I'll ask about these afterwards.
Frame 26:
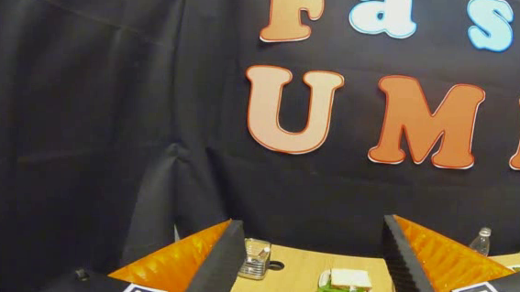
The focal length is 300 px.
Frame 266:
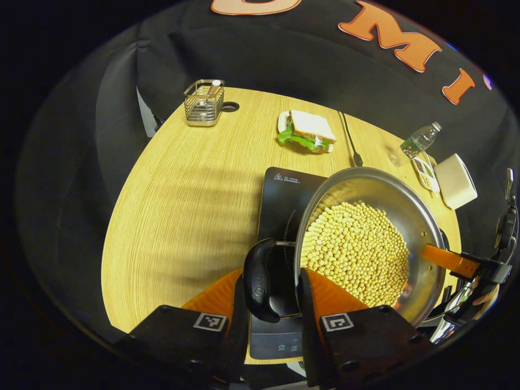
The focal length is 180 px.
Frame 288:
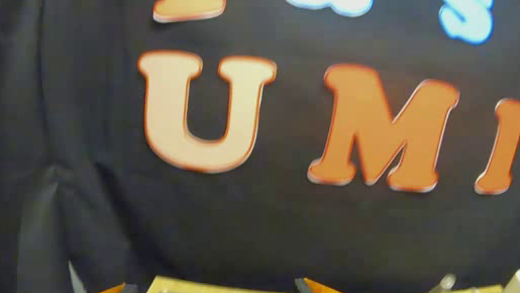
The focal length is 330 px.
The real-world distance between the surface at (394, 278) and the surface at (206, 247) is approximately 545 millimeters.
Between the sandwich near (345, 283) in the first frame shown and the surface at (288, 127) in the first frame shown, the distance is 571 millimeters.
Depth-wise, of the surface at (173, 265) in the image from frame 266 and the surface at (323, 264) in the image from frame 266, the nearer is the surface at (323, 264) in the image from frame 266.
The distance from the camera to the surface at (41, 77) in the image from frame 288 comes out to 707 millimeters.
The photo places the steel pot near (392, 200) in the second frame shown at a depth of 209 millimeters.
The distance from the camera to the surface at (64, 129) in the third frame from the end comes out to 598 millimeters.
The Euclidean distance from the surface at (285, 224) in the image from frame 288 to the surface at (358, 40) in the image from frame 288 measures 520 millimeters.
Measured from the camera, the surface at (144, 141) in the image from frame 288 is 774 millimeters away.
